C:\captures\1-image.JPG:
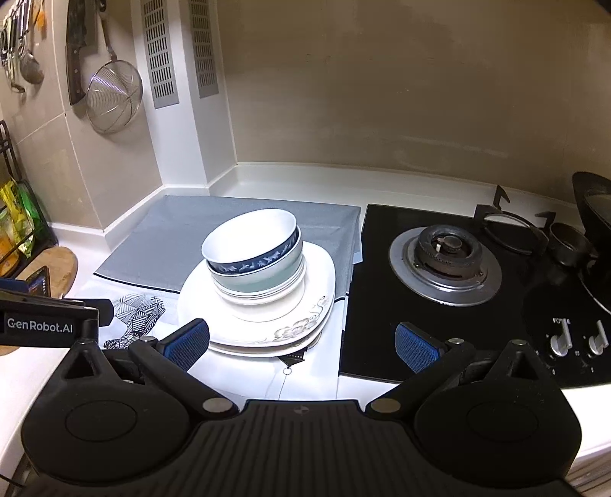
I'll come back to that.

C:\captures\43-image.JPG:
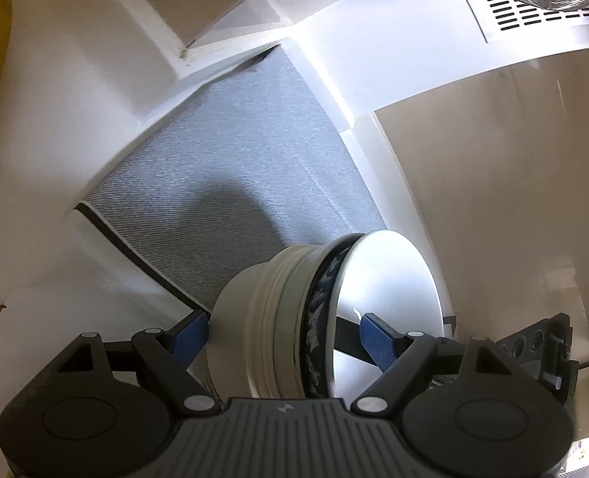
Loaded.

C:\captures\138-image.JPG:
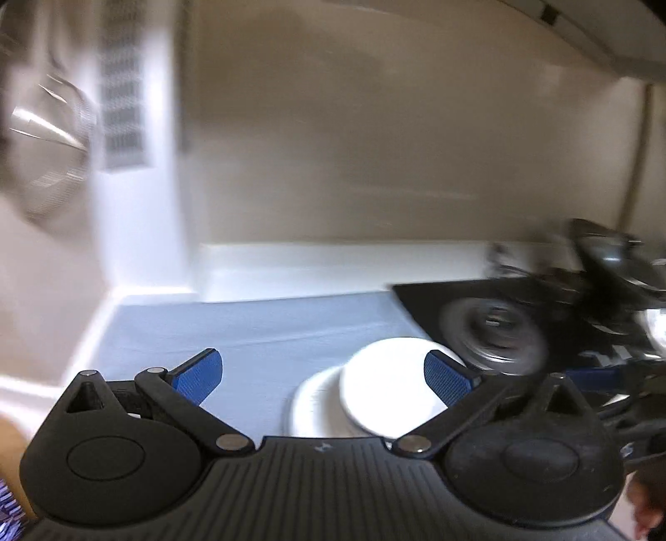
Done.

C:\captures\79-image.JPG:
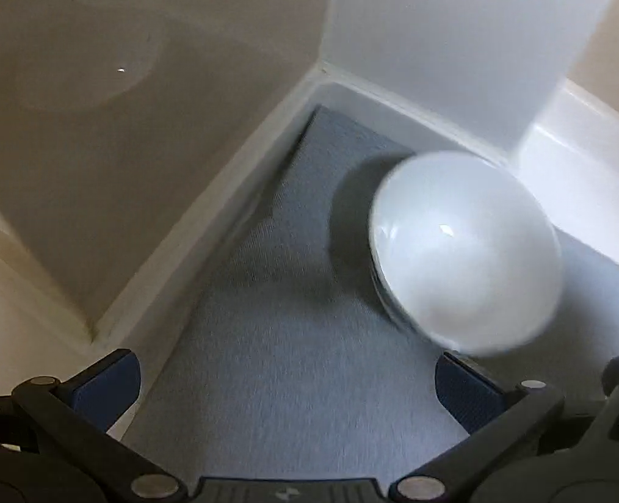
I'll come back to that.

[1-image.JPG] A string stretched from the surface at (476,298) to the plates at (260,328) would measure 12.7 inches.
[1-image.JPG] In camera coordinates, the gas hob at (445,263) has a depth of 16.0 inches.
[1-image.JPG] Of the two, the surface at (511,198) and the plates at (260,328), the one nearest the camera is the plates at (260,328).
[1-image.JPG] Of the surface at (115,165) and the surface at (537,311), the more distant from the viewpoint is the surface at (115,165).
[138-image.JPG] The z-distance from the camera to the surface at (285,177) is 22.0 inches.
